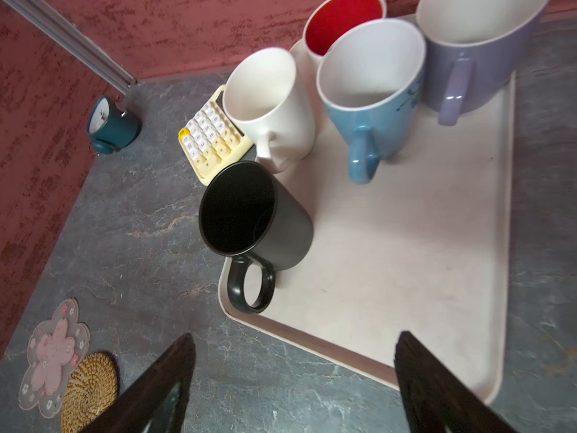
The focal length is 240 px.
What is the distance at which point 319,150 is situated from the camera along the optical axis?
0.31 meters

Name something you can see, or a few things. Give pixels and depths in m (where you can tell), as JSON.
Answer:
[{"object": "tray", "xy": [381, 280], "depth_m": 0.236}, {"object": "black mug", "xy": [256, 224]}]

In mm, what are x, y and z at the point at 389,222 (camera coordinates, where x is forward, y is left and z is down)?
(247, -103, 5)

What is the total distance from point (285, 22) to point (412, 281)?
373 mm

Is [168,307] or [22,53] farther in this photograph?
[22,53]

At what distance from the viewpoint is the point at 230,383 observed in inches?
10.66

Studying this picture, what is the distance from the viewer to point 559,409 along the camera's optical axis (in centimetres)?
16.9

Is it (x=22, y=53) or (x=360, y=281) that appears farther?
(x=22, y=53)

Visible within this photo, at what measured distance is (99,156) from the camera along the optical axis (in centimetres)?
53.3

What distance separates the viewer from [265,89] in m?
0.28

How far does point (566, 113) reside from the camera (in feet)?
0.70

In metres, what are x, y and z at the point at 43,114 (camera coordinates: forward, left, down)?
(0.499, 0.504, -0.196)

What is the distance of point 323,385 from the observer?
23.3 centimetres

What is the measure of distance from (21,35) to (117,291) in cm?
49.7

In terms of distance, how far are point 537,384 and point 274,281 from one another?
21.7cm

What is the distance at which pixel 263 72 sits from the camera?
0.26 meters

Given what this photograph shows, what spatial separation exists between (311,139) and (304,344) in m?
0.21

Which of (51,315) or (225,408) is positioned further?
(51,315)
